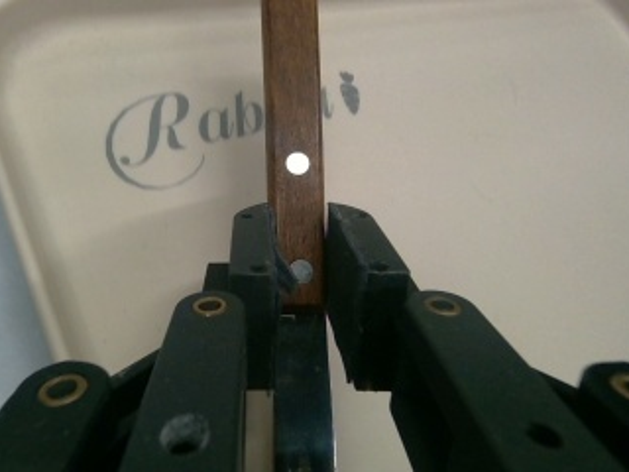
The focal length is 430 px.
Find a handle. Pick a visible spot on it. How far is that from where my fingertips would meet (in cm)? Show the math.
Where the fingertips would meet: at (293, 243), depth ≈ 11.2 cm
Handle: at (291, 118), depth ≈ 10.0 cm
Forward = object depth - fingertip depth = 10.0 - 11.2 = -1.2 cm
Right of the fingertips ≈ -0.1 cm
Down from the fingertips ≈ -3.0 cm
Straight-line distance = sqrt(forward^2 + right^2 + down^2) = sqrt((-1.2)^2 + (-0.1)^2 + (-3.0)^2) = 3.2 cm
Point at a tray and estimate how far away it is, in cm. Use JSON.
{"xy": [506, 148], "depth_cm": 18.8}
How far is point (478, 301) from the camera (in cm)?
15.1
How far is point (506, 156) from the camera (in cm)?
18.6
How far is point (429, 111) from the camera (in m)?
0.179
